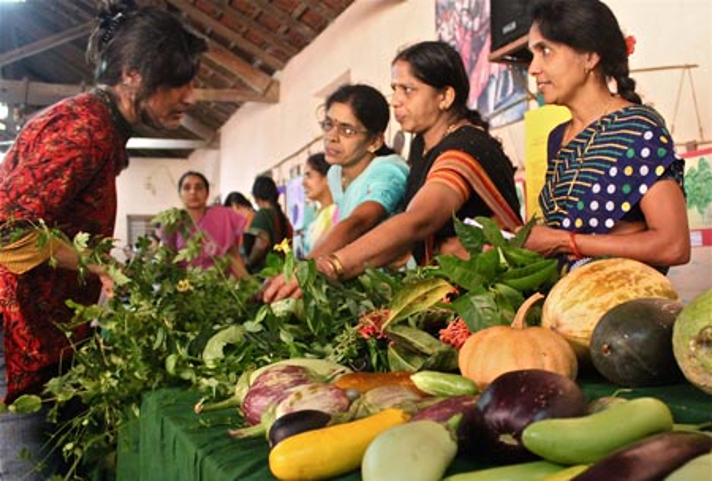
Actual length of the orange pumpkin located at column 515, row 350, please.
0.6 ft
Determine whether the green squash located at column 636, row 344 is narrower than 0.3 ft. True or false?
False
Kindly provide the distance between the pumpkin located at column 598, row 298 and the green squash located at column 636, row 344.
0.6 ft
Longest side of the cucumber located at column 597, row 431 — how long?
0.6 ft
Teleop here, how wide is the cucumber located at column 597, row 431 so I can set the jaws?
0.2 ft
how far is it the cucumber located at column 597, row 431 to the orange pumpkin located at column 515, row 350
1.3 ft
